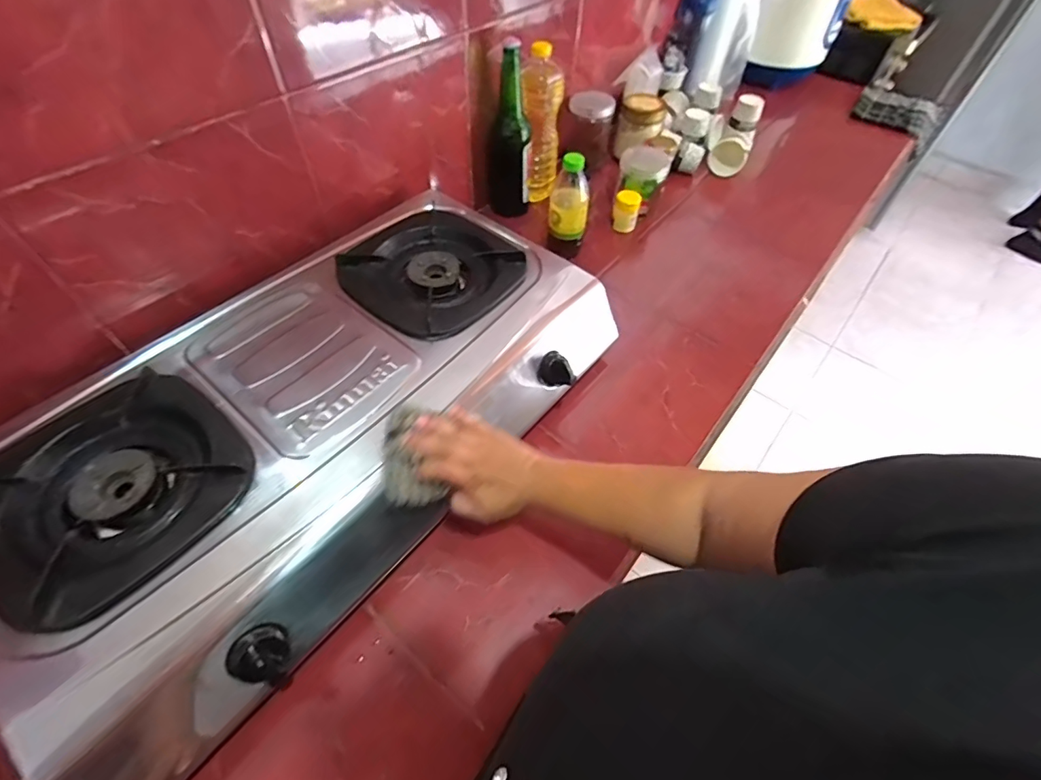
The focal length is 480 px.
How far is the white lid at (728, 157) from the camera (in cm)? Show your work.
Opposite edges: (707, 157), (748, 157)
Physical size ≈ 9.6 cm
Apparent size = 748 - 707 = 41 px
Distance from the camera = focal length × physical size / apparent size = 480 × 9.6 / 41 = 112.4 cm
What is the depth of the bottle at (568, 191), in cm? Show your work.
Opposite edges: (574, 151), (565, 241)
Physical size ≈ 15.3 cm
Apparent size = √((574 - 565)² + (241 - 151)²) = 90 px
Distance from the camera = focal length × physical size / apparent size = 480 × 15.3 / 90 = 81.6 cm
